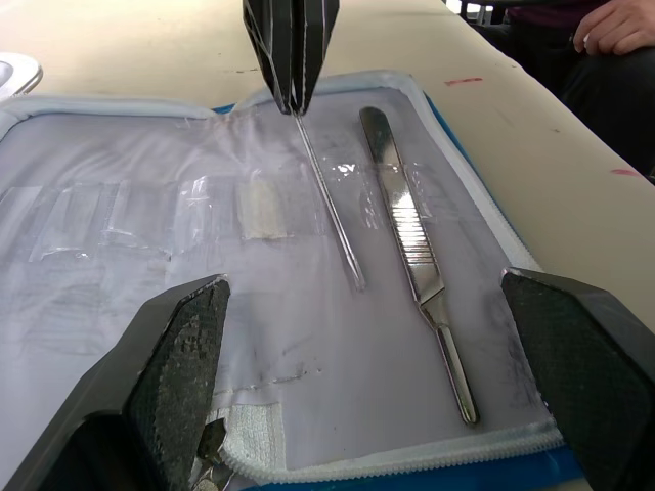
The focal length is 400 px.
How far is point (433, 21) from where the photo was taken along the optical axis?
0.921ft

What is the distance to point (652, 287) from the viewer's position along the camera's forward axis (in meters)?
0.099

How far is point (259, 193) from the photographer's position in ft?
0.432

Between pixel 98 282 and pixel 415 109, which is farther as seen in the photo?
pixel 415 109

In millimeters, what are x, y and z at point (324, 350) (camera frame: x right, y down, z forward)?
(-1, 25, 95)

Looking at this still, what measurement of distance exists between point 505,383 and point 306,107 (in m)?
0.105

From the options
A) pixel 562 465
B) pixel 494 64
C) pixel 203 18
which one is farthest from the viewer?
pixel 203 18

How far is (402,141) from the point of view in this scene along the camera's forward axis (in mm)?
152

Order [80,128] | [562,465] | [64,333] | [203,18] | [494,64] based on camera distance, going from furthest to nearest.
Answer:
[203,18]
[494,64]
[80,128]
[64,333]
[562,465]

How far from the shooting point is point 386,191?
0.131 m

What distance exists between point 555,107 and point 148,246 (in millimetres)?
178

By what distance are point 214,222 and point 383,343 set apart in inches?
2.51

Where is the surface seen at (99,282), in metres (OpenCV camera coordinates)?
(-0.062, 0.010, 0.108)

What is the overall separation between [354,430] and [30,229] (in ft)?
0.368

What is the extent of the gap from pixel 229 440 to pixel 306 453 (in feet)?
0.053

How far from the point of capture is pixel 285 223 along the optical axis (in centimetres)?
12.2

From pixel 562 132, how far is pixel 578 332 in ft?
0.400

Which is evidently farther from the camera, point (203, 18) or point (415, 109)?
point (203, 18)

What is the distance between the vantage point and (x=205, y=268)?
0.112 meters

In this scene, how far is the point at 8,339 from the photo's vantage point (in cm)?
9.5

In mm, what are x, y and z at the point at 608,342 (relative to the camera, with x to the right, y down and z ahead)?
(45, 16, 63)

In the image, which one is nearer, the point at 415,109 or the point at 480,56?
the point at 415,109

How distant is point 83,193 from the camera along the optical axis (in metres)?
0.133
